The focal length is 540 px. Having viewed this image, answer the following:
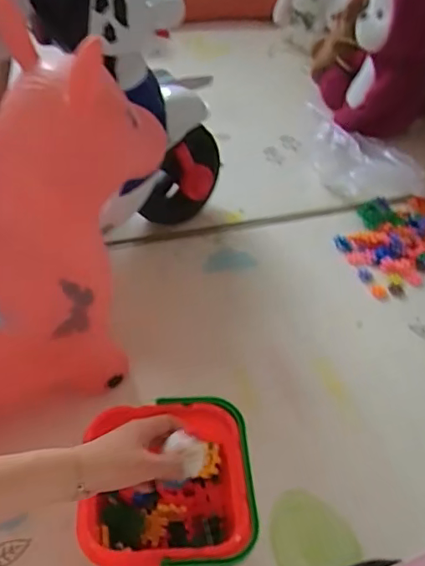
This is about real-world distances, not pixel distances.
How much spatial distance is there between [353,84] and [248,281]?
0.603 metres

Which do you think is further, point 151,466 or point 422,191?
point 422,191

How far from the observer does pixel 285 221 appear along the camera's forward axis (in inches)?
42.96

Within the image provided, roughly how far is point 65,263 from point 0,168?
12.9 cm

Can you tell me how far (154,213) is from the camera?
1074 mm

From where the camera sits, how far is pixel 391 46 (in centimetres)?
118.2

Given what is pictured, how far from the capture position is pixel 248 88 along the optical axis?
4.763 ft

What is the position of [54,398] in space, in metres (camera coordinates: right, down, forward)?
(-0.219, 0.159, 0.735)

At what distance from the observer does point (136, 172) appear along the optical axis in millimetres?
681

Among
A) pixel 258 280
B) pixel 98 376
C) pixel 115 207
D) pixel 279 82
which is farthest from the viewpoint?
pixel 279 82

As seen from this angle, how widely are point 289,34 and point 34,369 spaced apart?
1.248m

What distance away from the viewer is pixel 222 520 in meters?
0.621

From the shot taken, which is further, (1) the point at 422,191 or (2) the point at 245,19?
(2) the point at 245,19

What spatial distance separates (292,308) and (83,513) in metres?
0.527

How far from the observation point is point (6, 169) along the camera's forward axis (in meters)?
0.629

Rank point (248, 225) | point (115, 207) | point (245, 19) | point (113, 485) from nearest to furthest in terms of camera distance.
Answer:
point (113, 485) → point (115, 207) → point (248, 225) → point (245, 19)

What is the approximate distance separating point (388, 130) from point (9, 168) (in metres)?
0.904

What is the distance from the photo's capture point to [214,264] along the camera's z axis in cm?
98.0

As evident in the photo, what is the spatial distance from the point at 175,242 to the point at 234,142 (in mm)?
380

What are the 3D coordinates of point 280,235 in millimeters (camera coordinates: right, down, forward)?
(130, -89, 1059)

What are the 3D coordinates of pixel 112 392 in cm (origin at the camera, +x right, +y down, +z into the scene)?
(-14.8, 16.2, 78.8)

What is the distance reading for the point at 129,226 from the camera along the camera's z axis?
1.041m

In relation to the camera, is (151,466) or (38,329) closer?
(151,466)
